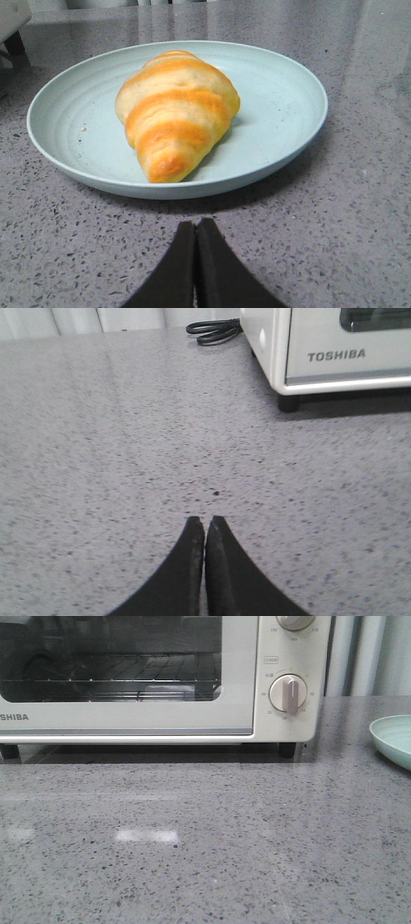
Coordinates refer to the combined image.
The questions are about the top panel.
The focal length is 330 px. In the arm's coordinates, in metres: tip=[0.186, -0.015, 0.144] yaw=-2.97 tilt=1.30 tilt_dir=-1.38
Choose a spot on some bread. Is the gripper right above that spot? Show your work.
Bread: pixel (176, 112)
Where the gripper would land: (206, 305)
Offset right in the image ~ -0.012 m
Offset up in the image ~ 0.095 m
Image right, in the arm's axes = (cos(yaw), sin(yaw)) = (cos(-2.97), sin(-2.97)) = (-0.985, -0.171)
Image up, in the arm's axes = (-sin(yaw), cos(yaw)) = (0.171, -0.985)
Move = offset right * image right + offset up * image up = -0.012 * (-0.985, -0.171) + 0.095 * (0.171, -0.985) = (0.028, -0.092) m
New position = tip + move = (0.186, -0.015) + (0.028, -0.092) = (0.214, -0.107) m
Distance to move = sqrt(0.028**2 + (-0.092)**2) = 0.096 m
Lined up (within 0.02 m)? 0.096 >= 0.02, so no
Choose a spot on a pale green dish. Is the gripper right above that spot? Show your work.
Pale green dish: pixel (278, 102)
Where the gripper would land: (206, 305)
Offset right in the image ~ 0.063 m
Offset up in the image ~ 0.158 m
Image right, in the arm's axes = (cos(yaw), sin(yaw)) = (cos(-2.97), sin(-2.97)) = (-0.985, -0.171)
Image up, in the arm's axes = (-sin(yaw), cos(yaw)) = (0.171, -0.985)
Move = offset right * image right + offset up * image up = 0.063 * (-0.985, -0.171) + 0.158 * (0.171, -0.985) = (-0.035, -0.166) m
New position = tip + move = (0.186, -0.015) + (-0.035, -0.166) = (0.151, -0.181) m
Distance to move = sqrt((-0.035)**2 + (-0.166)**2) = 0.170 m
Lined up (within 0.02 m)? 0.170 >= 0.02, so no
